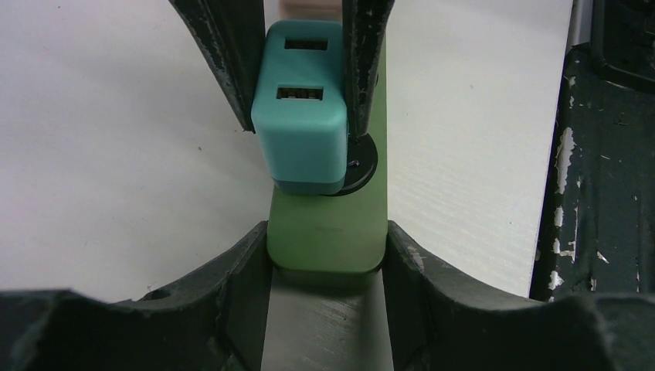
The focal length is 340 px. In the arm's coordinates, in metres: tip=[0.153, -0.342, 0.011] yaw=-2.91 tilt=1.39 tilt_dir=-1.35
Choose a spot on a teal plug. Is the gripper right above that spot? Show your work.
Teal plug: pixel (299, 104)
Going straight down, the gripper lands at: (328, 228)
Error right in the image ~ -0.009 m
Error up in the image ~ 0.004 m
Image right, in the arm's axes = (cos(yaw), sin(yaw)) = (cos(-2.91), sin(-2.91)) = (-0.973, -0.230)
Image up, in the arm's axes = (-sin(yaw), cos(yaw)) = (0.230, -0.973)
Move = error right * image right + error up * image up = -0.009 * (-0.973, -0.230) + 0.004 * (0.230, -0.973) = (0.010, -0.002) m
Target = tip + move = (0.153, -0.342) + (0.010, -0.002) = (0.163, -0.344) m
Distance to move = sqrt(0.010**2 + (-0.002)**2) = 0.010 m
Lined up (within 0.02 m)? 0.010 < 0.02, so yes
